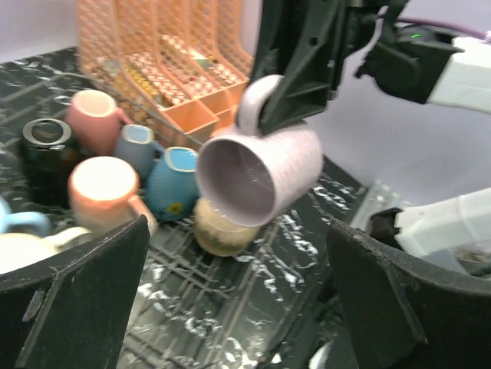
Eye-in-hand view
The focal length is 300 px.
Measured against the tan cup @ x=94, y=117, does the light blue mug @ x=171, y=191 sit left or right in the frame?
Answer:
right
vertically in the picture, does the tan cup go down or up to reach the light blue mug?
Answer:
down
Would a 20 inches advance along the gripper axis move the fingertips beyond the level of the tan cup? (yes/no)
Answer:
yes
